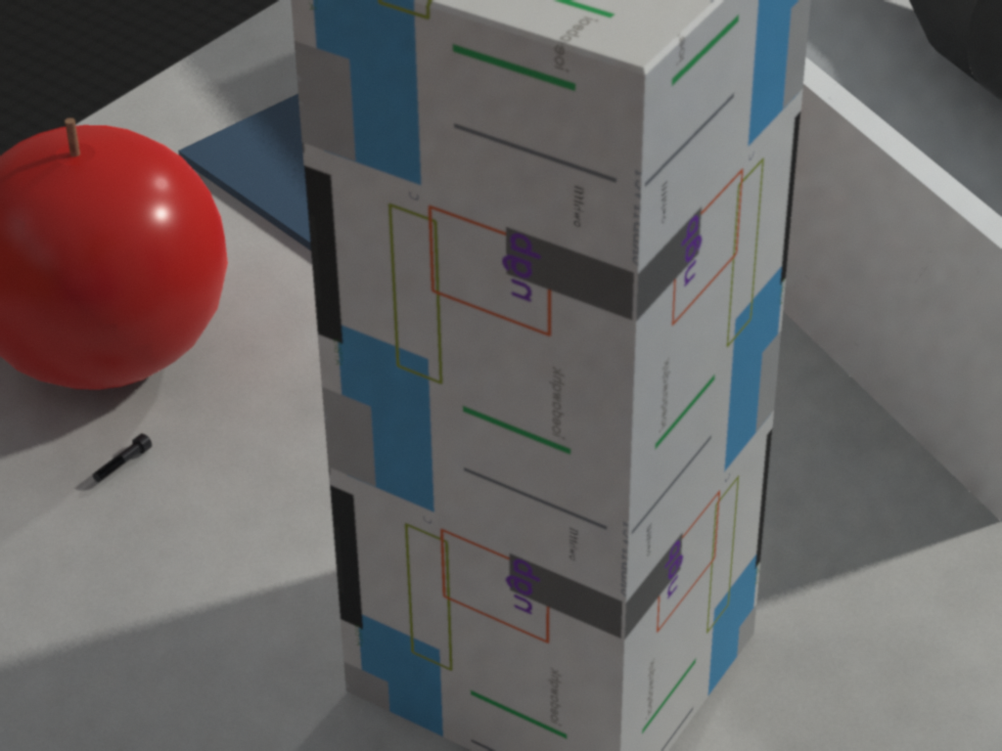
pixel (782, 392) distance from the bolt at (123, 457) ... 17.5 cm.
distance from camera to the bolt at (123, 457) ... 58.1 cm.
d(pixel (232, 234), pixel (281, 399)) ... 7.8 cm.
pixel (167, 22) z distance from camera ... 210.5 cm.
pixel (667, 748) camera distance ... 50.6 cm.
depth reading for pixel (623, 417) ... 41.9 cm.
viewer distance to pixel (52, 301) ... 56.5 cm.
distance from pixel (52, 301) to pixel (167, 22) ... 158.3 cm.
